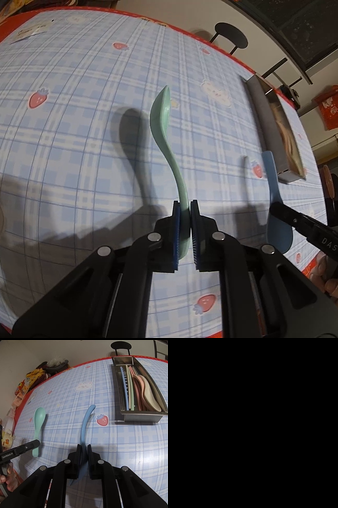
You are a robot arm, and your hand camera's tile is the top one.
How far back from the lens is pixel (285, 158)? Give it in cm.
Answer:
22.3 cm
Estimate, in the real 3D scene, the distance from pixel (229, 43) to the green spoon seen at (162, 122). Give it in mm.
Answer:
1286 mm
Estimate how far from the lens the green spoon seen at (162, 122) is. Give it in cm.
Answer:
12.5 cm
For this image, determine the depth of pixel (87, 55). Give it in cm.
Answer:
16.8 cm
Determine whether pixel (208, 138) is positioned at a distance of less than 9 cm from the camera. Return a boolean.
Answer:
false
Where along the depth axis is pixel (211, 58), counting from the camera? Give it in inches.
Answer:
12.4 in
